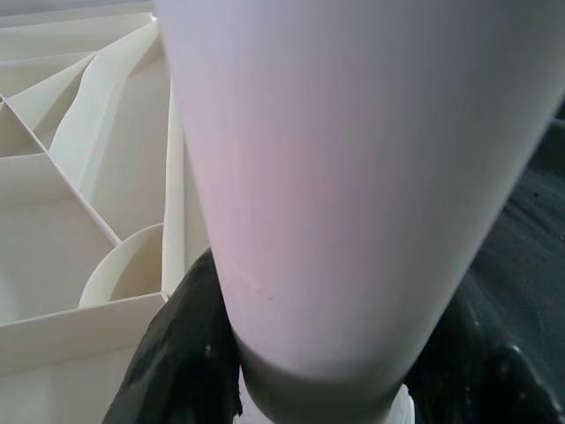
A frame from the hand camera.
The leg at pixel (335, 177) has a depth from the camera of 0.048 m.
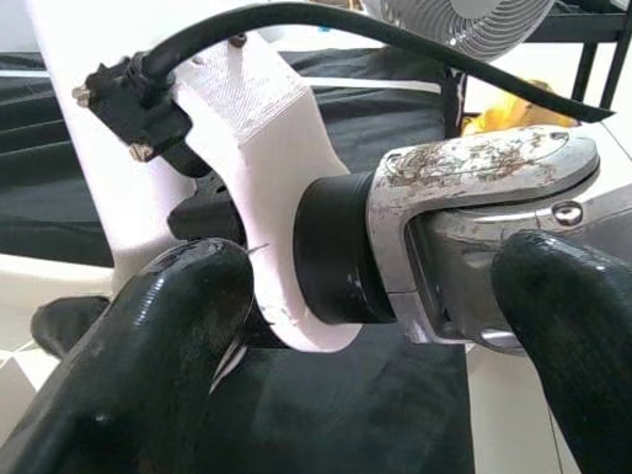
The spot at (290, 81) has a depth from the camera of 0.137 m.
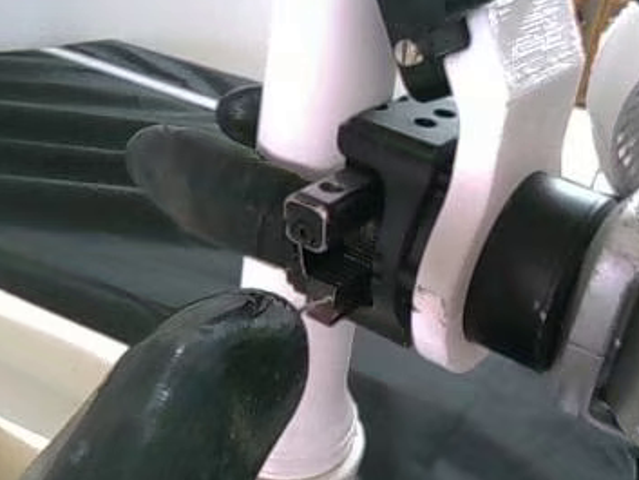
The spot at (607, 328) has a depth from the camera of 0.148 m.
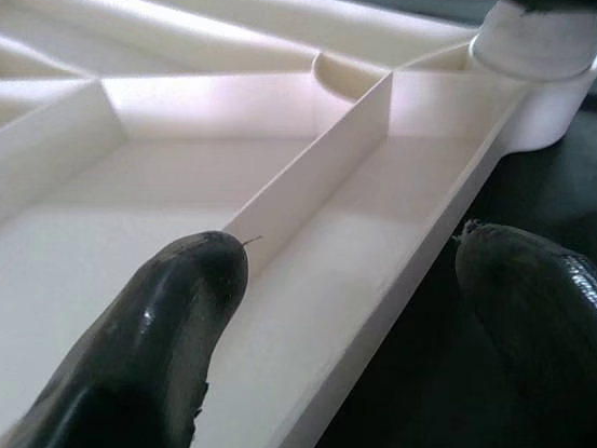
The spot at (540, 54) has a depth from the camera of 0.207 m.
